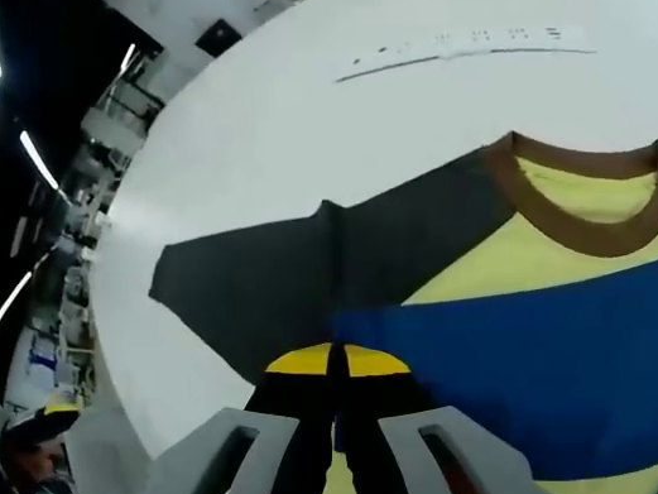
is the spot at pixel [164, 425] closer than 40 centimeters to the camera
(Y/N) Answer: Y
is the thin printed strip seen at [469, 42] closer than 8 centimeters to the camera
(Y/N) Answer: N
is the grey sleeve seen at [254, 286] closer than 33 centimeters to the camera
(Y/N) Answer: Y
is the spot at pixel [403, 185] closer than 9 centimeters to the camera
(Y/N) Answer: N
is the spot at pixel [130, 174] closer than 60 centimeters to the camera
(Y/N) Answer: N
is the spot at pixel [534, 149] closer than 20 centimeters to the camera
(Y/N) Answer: Y
